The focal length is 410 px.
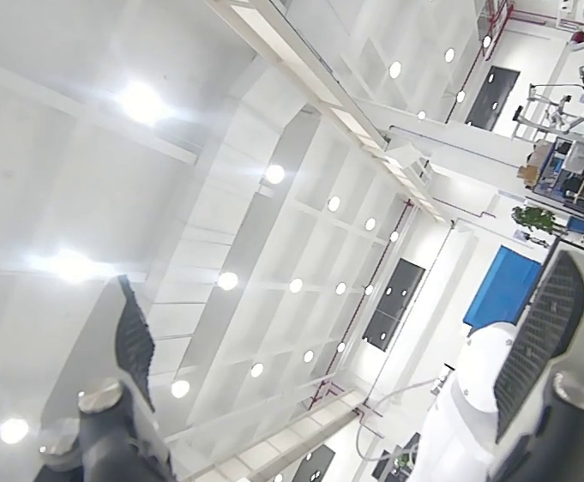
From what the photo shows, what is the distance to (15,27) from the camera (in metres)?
3.25

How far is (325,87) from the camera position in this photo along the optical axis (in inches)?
190.22

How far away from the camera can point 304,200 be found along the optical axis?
6171mm

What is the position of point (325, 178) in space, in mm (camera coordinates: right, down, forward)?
(526, -984, 6321)

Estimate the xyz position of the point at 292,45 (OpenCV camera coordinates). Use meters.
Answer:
(0.007, -2.014, 4.198)

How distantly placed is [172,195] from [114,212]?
2.323 ft

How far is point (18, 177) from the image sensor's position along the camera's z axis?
12.274ft

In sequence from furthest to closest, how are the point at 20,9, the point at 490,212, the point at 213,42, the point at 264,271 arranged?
the point at 490,212
the point at 264,271
the point at 213,42
the point at 20,9

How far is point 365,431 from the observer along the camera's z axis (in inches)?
283.60

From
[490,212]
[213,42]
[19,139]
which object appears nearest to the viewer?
[19,139]

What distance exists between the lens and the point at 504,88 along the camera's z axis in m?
7.38

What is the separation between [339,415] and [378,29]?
636.9cm

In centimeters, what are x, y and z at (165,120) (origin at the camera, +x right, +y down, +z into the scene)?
(-137.1, -132.9, 450.4)

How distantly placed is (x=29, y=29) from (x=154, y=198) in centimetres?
200.3

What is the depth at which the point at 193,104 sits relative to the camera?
4.66 meters

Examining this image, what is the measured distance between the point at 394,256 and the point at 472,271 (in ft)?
4.66

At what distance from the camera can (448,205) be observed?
23.829ft

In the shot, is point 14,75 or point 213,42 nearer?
point 14,75

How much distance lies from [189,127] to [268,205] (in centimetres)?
152.7

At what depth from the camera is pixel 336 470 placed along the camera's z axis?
23.149 feet

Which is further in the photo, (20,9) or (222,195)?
(222,195)

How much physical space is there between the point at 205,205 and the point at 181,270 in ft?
2.74

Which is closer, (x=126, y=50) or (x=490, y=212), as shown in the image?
(x=126, y=50)
